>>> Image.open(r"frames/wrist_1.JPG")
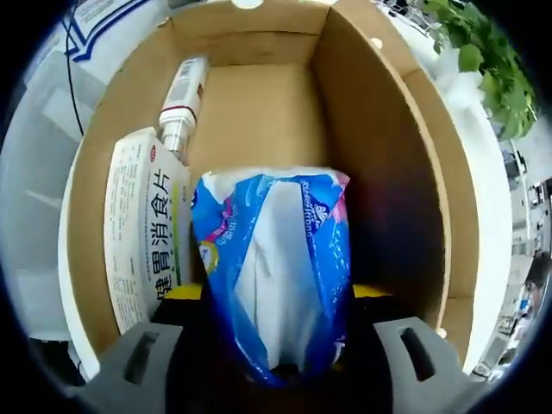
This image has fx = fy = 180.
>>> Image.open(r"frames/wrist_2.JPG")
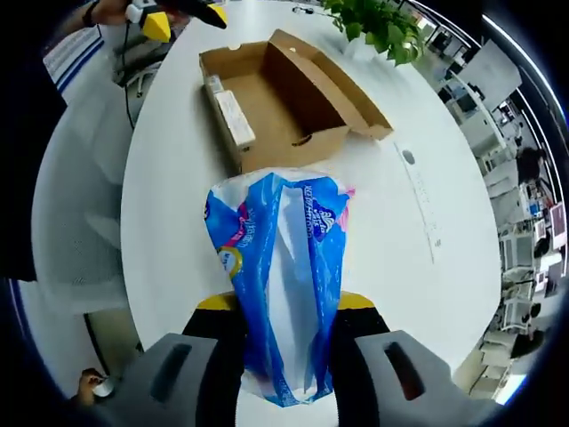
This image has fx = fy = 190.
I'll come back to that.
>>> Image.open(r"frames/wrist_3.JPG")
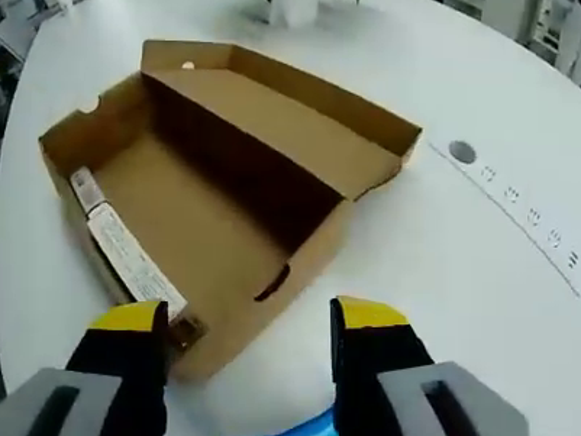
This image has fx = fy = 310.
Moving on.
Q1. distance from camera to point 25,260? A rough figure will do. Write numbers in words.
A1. Ten inches.

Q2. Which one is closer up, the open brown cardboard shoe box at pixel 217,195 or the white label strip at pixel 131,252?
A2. The white label strip.

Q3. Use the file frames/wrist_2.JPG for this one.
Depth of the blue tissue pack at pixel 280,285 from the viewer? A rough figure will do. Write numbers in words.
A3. Three inches.

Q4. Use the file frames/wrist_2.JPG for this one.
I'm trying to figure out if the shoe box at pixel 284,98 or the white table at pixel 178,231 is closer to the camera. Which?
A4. The white table.

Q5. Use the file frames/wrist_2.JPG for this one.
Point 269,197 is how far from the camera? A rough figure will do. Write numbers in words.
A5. Three inches.

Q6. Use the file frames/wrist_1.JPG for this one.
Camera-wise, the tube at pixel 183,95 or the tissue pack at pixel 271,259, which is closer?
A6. The tissue pack.

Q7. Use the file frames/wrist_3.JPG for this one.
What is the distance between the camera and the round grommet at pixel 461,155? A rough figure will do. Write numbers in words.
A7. Thirteen inches.

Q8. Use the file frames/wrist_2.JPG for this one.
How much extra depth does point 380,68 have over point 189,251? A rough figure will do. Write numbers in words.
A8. Ten inches.

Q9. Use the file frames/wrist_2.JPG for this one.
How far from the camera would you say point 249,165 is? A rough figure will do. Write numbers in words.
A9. Nine inches.

